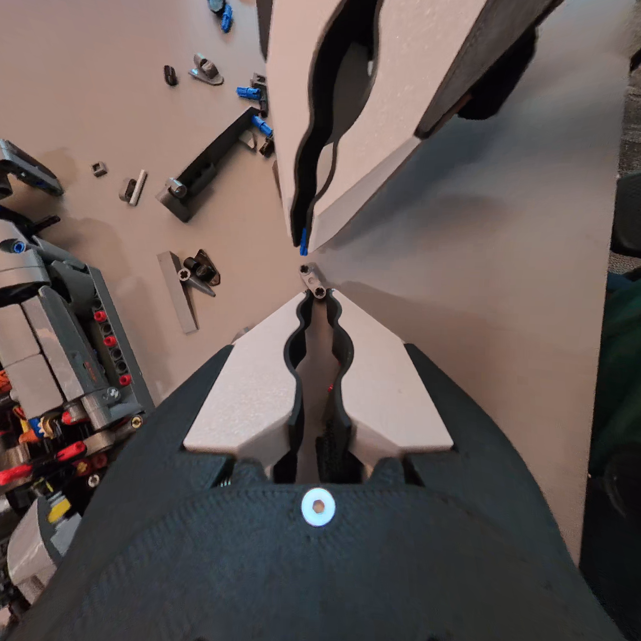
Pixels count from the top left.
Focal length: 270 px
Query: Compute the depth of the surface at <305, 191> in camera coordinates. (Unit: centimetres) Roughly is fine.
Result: ~11 centimeters
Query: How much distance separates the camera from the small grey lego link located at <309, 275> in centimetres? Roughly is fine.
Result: ~15 centimeters
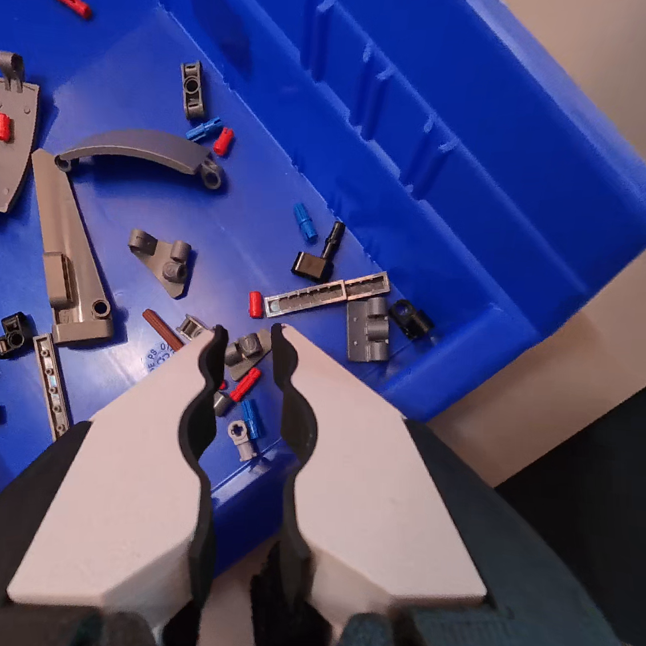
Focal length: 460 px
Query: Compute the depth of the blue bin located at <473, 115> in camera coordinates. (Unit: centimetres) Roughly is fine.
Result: ~11 centimeters
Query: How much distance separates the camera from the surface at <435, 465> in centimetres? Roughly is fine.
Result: ~9 centimeters
